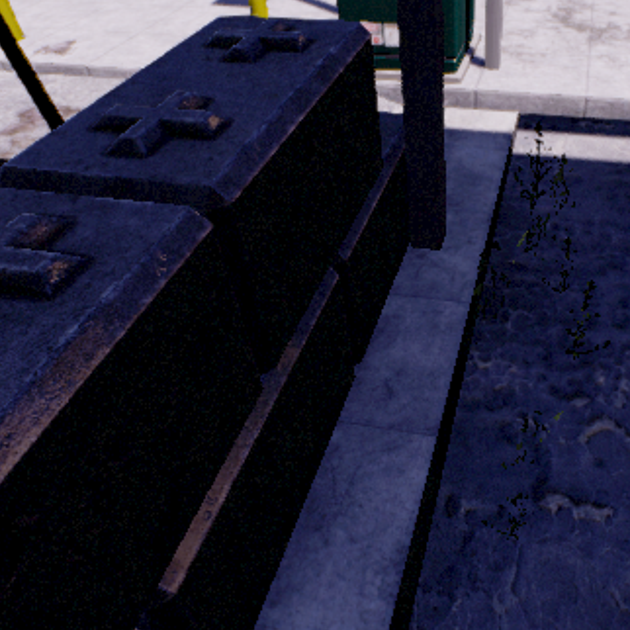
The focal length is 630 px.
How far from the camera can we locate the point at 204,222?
2.28m

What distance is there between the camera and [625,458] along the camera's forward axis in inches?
157

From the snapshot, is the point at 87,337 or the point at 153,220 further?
the point at 153,220

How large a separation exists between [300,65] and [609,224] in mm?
3881

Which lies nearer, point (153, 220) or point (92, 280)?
point (92, 280)

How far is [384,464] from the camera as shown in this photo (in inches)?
145

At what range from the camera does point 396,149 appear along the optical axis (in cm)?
459

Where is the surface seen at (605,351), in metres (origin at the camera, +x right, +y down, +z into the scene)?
(2.32, 0.29, 4.65)

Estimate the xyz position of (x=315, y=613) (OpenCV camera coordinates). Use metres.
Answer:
(0.03, 1.45, 3.12)

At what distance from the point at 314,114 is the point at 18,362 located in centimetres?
178

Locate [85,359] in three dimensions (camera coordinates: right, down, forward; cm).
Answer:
(-59, 12, 183)

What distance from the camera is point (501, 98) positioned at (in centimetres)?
686

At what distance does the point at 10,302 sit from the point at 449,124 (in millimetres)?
5812

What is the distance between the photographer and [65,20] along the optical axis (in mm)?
10276

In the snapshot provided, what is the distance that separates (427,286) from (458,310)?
0.37m

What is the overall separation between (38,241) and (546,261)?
4.46 meters

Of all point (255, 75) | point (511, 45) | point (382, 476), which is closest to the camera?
point (255, 75)

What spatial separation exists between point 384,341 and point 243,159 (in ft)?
7.24

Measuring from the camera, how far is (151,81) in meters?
3.20

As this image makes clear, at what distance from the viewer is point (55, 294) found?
199cm

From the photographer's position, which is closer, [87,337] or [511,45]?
[87,337]

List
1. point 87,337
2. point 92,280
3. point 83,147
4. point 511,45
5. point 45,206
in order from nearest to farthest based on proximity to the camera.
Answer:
1. point 87,337
2. point 92,280
3. point 45,206
4. point 83,147
5. point 511,45

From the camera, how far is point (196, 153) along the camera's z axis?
2569mm
